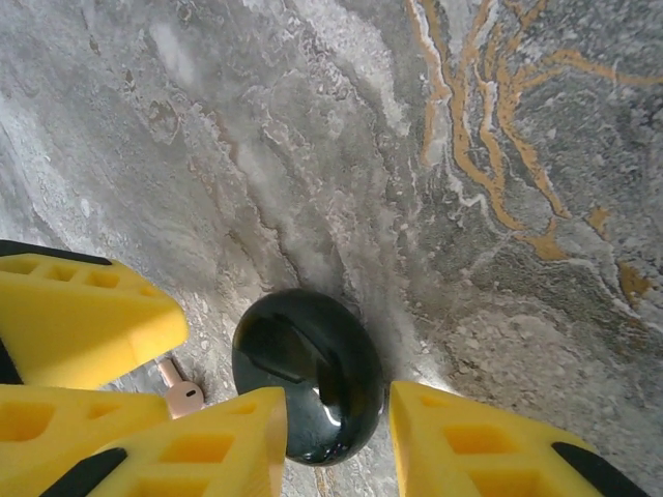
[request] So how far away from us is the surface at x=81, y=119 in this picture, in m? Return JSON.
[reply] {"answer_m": 0.203}
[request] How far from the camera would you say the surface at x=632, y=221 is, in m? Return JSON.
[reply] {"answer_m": 0.071}
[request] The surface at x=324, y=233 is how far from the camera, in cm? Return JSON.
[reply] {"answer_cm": 11.6}
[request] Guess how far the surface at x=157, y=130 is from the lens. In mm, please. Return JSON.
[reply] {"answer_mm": 161}
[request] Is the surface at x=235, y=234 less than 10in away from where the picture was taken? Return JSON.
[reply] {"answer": true}
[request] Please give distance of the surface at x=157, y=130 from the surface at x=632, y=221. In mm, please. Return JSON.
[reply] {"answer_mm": 158}
